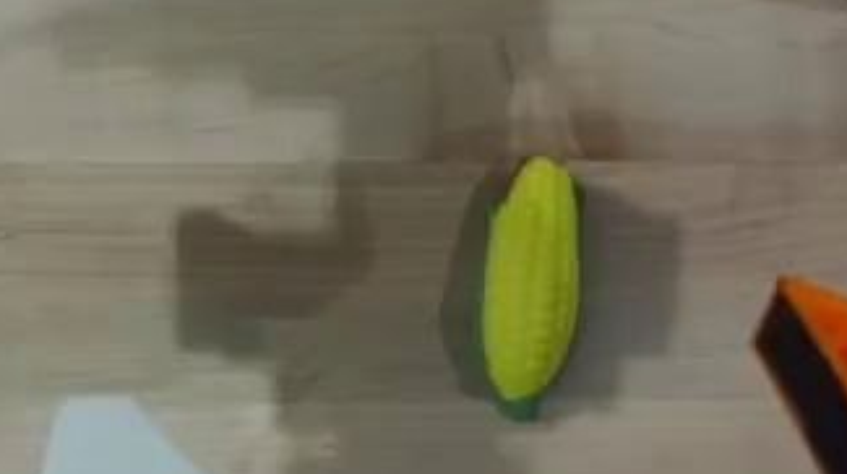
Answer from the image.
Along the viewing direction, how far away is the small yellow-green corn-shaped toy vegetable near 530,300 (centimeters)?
32.2 cm

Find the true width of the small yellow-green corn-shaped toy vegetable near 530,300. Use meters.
0.033 m

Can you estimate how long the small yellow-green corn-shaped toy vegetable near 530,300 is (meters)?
0.094 m

